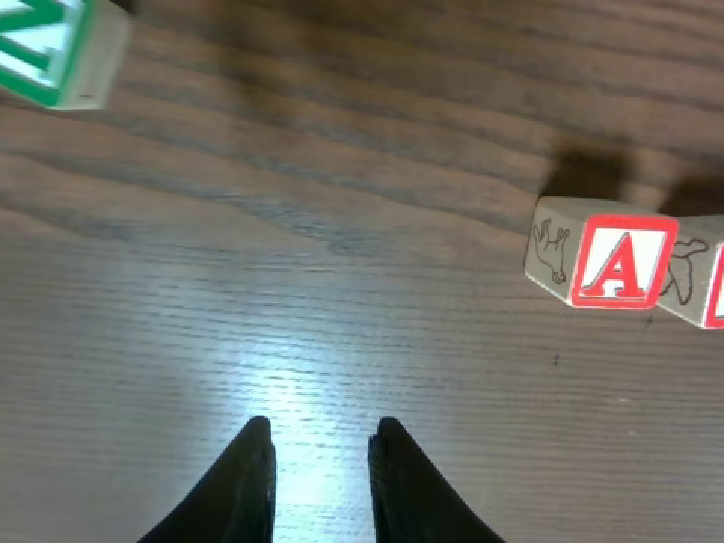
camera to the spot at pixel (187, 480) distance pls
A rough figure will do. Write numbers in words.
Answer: nineteen centimetres
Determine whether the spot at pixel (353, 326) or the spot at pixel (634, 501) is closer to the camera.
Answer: the spot at pixel (353, 326)
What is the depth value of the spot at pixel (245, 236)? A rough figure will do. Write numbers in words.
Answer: sixteen centimetres
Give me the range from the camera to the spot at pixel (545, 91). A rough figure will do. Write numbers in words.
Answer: sixteen centimetres
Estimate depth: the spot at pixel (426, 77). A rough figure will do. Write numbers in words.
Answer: sixteen centimetres
